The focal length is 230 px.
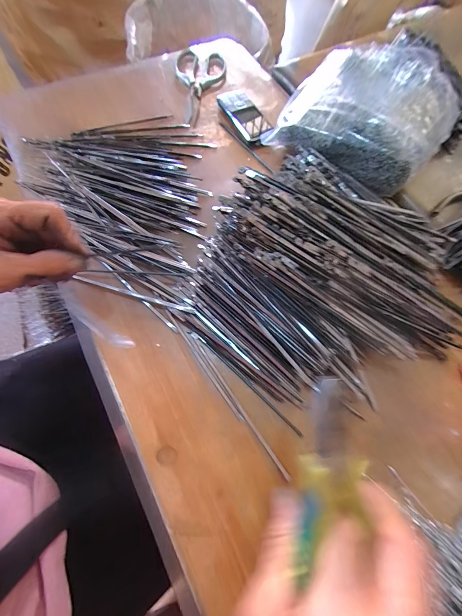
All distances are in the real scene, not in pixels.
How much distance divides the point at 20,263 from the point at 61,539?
0.297 meters

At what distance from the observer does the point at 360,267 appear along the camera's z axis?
0.229m

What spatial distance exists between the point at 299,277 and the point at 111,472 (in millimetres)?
344

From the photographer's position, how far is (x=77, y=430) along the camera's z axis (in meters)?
0.297

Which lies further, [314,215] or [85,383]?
[85,383]

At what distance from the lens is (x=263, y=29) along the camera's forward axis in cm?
55.4

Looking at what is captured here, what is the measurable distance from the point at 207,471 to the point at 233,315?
164 millimetres

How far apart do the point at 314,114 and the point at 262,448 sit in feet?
1.454

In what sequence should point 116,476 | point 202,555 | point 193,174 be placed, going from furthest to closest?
point 193,174, point 116,476, point 202,555

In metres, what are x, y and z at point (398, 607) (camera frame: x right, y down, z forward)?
(0.074, 0.132, 0.100)

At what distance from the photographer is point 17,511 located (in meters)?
0.230

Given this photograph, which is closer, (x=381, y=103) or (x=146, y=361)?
(x=146, y=361)

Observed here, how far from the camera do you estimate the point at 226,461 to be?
0.760ft

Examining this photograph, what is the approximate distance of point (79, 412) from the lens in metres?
0.304

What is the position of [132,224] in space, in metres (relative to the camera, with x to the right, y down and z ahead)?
(-0.134, -0.114, 0.310)

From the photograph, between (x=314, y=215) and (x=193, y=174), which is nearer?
(x=314, y=215)

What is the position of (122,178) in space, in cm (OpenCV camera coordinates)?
(-16.2, -19.3, 34.0)

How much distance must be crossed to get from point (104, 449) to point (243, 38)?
96.3 centimetres

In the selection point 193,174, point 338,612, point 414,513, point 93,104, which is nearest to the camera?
point 338,612

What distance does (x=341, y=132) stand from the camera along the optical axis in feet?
1.054

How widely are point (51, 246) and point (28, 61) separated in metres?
0.965

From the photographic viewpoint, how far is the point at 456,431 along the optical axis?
0.252 m

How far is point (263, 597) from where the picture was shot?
0.118m
